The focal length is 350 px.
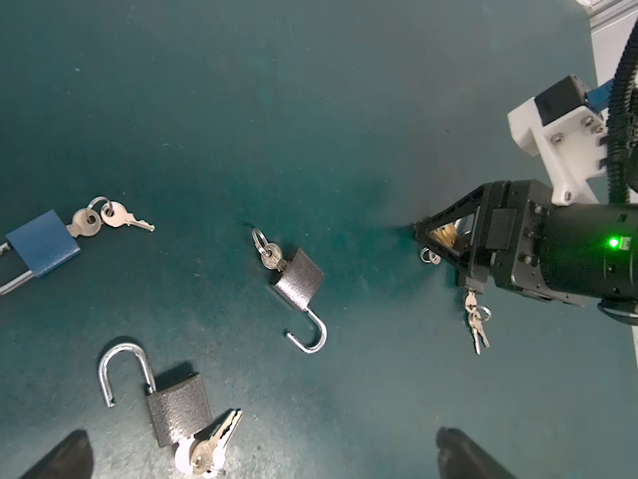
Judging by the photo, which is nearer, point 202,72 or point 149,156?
point 149,156

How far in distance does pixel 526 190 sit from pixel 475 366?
7.25 inches

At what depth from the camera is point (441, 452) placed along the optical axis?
0.101 meters

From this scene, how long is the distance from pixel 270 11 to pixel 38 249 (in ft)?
0.770

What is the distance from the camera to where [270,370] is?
235mm

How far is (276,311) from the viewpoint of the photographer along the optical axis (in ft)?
0.805

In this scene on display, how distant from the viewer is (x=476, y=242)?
27.0cm

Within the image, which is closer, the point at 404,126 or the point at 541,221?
the point at 541,221

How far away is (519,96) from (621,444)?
1.456 ft

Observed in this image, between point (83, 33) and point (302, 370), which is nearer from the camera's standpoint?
point (83, 33)

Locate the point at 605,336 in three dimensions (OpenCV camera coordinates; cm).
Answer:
(37.9, 12.4, 54.4)

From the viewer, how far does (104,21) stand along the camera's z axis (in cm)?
20.3

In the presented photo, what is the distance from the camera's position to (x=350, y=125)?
12.44 inches

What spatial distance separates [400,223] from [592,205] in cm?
12.8

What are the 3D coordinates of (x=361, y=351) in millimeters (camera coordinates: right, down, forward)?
(31, 83, 286)

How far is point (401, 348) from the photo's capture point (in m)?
0.313

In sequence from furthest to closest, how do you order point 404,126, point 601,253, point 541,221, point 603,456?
point 603,456 > point 404,126 > point 541,221 > point 601,253

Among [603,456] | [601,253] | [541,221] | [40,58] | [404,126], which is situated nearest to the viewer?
[40,58]

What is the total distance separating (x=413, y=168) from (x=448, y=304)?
125mm

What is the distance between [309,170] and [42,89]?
0.590 ft

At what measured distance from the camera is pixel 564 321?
0.485 meters

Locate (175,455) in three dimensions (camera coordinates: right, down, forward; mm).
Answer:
(-83, 117, 190)

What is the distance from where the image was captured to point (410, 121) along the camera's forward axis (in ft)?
1.200
